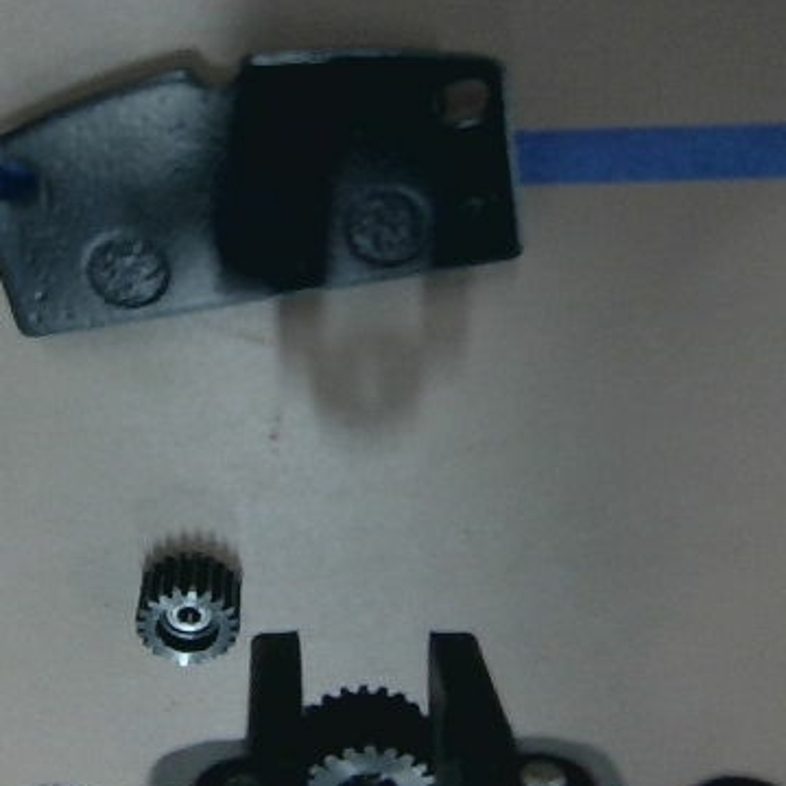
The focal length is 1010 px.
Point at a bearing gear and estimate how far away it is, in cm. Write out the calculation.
Position in the image: (188, 594)
Edges: (187, 553), (187, 664)
Size in pixels = 664 - 553 = 111 px
Physical size ≈ 2.3 cm
Distance from the camera = focal length * physical size / size in pixels = 1010 * 2.3 / 111 = 20.9 cm
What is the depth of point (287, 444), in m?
0.20
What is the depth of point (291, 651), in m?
0.15
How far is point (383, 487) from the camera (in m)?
0.20
